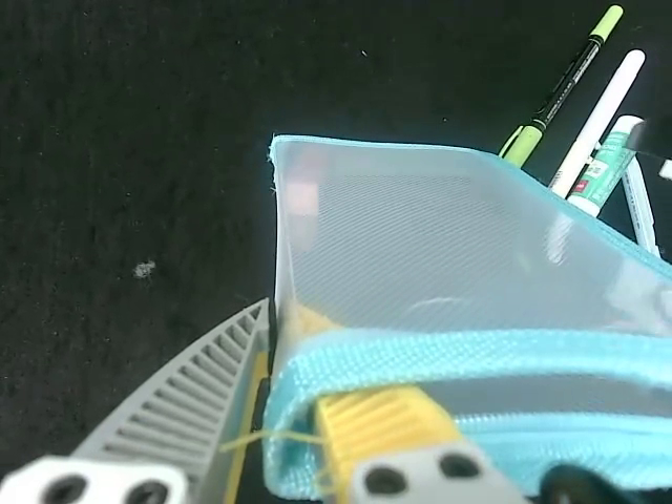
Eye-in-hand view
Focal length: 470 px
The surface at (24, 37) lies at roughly 33.2 cm from the camera.
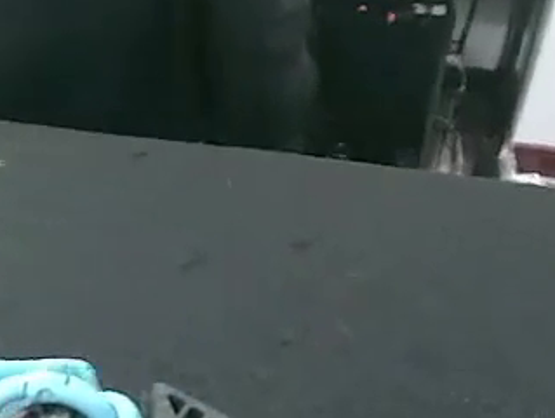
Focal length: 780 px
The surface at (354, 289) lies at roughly 36.8 cm from the camera.
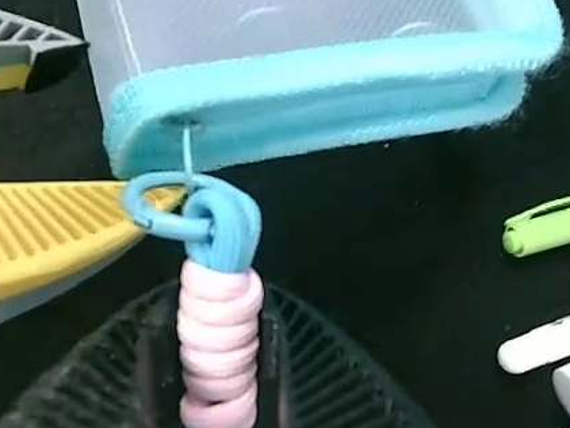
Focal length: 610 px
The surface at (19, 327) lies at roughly 19.8 cm from the camera.
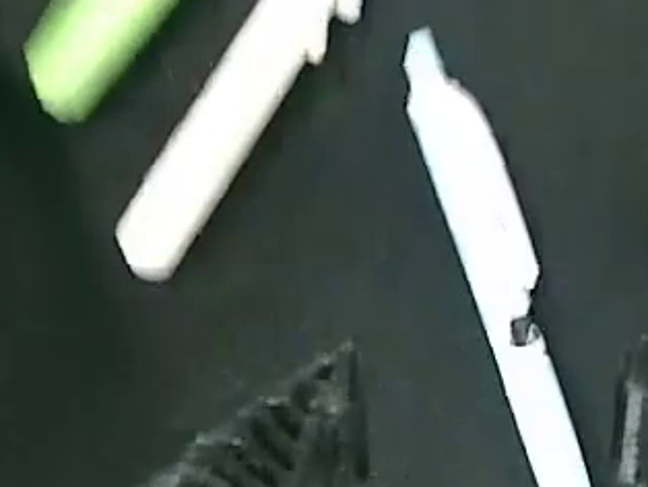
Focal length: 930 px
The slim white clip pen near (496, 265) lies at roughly 20.8 cm from the camera.
